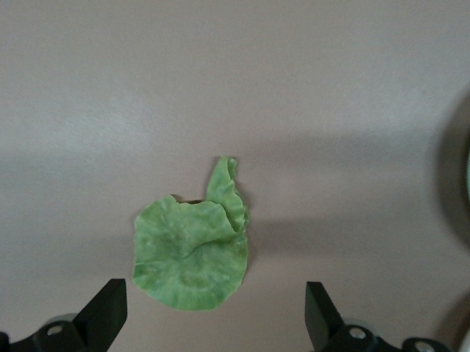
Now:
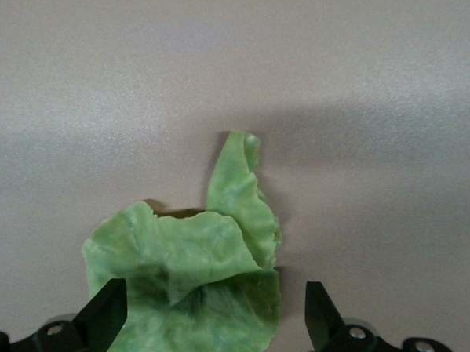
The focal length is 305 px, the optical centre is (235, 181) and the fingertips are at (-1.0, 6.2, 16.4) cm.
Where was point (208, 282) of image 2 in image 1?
[206, 241]
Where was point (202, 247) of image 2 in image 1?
[203, 220]
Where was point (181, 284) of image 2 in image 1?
[190, 243]
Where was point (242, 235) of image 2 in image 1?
[226, 214]
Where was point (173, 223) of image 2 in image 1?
[188, 206]
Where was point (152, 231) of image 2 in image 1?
[175, 212]
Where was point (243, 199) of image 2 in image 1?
[227, 194]
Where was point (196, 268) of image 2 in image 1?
[200, 233]
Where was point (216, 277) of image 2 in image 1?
[211, 238]
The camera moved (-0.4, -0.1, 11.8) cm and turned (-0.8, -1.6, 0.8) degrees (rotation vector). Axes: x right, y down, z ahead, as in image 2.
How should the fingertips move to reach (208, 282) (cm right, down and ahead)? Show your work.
Match in image 1: (206, 241)
Lens distortion: small
Corrected for the turn = (206, 241) rotated by (0.8, 1.6, -0.8) degrees = (215, 237)
Shift in y = 237 − 282 = -45 px
Pixels from centre = 237 − 181 = 56 px
Depth = (focal length × move down − pixels from centre × move ahead) ÷ shift = (305 × (-0.1) − 56 × 11.8) ÷ (-45) = (-30.5 − 660.8) ÷ (-45) = -691.3 ÷ (-45) = 15.4 cm
Right of the camera = (x − centre x) × depth ÷ focal length = (208 − 235) × 15.4 ÷ 305 = -1.4 cm
Down from the camera = (y − centre y) × depth ÷ focal length = (282 − 181) × 15.4 ÷ 305 = 5.1 cm
From the fingertips = (right, down, depth) − fingertips = (-1.4, 5.1, 15.4) − (-1.0, 6.2, 16.4) = (-0.4, -1.1, -1.0) cm
Between the fingers? maybe
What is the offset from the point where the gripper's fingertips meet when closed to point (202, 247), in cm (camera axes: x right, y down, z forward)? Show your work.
Match in image 1: (203, 220)
Lens distortion: small
Corrected for the turn = (203, 220) rotated by (0.8, 1.6, -0.8) degrees = (212, 216)
Shift in y = 216 − 247 = -31 px
Pixels from centre = 216 − 181 = 35 px
Depth = (focal length × move down − pixels from centre × move ahead) ÷ shift = (305 × (-0.1) − 35 × 11.8) ÷ (-31) = (-30.5 − 413) ÷ (-31) = -443.5 ÷ (-31) = 14.3 cm
Right of the camera = (x − centre x) × depth ÷ focal length = (202 − 235) × 14.3 ÷ 305 = -1.5 cm
Down from the camera = (y − centre y) × depth ÷ focal length = (247 − 181) × 14.3 ÷ 305 = 3.1 cm
From the fingertips = (right, down, depth) − fingertips = (-1.5, 3.1, 14.3) − (-1.0, 6.2, 16.4) = (-0.5, -3.1, -2.1) cm
Between the fingers? no
